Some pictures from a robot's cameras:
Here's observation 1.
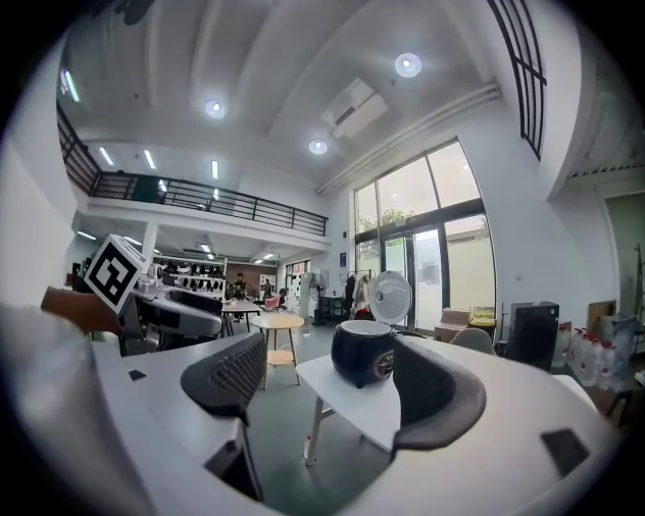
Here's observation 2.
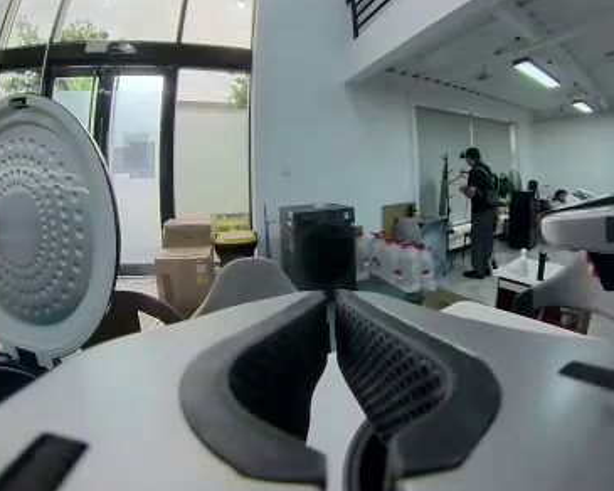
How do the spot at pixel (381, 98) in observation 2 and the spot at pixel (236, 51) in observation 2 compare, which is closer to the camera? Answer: the spot at pixel (236, 51) in observation 2
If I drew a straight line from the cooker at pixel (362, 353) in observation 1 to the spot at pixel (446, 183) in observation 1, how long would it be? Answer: about 17.6 ft
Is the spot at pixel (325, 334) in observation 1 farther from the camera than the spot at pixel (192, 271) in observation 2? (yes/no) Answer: yes
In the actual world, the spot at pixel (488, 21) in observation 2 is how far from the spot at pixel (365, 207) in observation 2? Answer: about 11.0 ft
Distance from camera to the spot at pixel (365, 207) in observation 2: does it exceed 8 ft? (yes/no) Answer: yes
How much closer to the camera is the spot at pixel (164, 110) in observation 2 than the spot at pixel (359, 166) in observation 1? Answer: 8.4 ft
